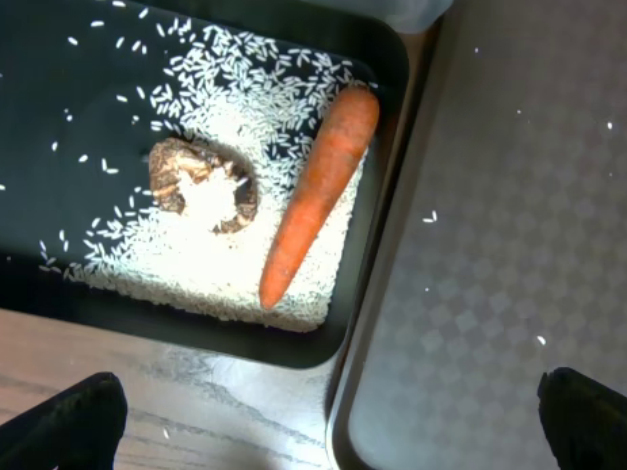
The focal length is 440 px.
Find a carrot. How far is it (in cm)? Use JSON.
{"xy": [350, 122], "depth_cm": 23.1}
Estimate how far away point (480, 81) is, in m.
0.264
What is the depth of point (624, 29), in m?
0.267
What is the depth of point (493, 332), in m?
0.279
